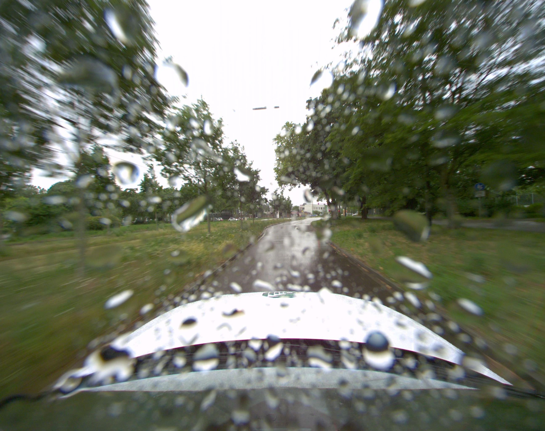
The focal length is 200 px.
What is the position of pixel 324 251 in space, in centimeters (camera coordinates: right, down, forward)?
(205, 155, 860)

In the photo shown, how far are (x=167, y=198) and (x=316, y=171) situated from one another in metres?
48.2

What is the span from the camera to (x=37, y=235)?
54.9 feet

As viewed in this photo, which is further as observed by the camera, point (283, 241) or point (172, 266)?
point (283, 241)

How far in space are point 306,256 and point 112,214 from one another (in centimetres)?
3500

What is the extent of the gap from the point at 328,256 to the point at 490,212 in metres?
16.7

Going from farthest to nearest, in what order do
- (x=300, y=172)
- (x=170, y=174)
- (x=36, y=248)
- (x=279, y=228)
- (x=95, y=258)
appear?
(x=279, y=228)
(x=300, y=172)
(x=36, y=248)
(x=170, y=174)
(x=95, y=258)

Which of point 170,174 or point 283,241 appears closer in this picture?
point 170,174

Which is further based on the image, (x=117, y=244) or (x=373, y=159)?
(x=117, y=244)

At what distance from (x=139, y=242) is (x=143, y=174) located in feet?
35.6

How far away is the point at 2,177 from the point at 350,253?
16679mm

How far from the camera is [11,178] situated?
10.7m

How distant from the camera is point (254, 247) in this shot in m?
9.64

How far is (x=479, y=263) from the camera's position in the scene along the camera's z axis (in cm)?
460

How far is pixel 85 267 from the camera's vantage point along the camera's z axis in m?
4.74

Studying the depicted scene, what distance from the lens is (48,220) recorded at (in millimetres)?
21200

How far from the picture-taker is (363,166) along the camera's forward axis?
32.6ft

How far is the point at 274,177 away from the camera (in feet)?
98.2

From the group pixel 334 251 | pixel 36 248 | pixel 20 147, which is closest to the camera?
pixel 20 147

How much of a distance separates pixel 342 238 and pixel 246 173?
8.91m

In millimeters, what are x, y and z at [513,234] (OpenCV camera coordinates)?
(7707, 660, 6632)

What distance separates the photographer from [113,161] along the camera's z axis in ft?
13.5

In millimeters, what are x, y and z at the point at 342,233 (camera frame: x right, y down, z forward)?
(4181, 1192, 12920)
